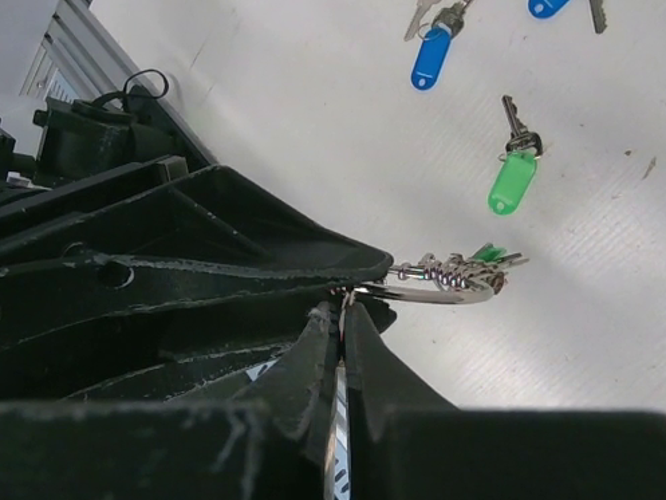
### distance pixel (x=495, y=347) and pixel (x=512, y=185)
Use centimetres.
The distance is about 11.9 centimetres.

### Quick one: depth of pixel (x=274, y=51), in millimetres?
Around 496 millimetres.

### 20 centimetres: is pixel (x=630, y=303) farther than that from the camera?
yes

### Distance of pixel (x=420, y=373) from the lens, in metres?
0.413 metres from the camera.

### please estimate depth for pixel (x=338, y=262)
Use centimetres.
The camera is 16.2 centimetres from pixel (x=338, y=262).

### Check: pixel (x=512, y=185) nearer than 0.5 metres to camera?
yes

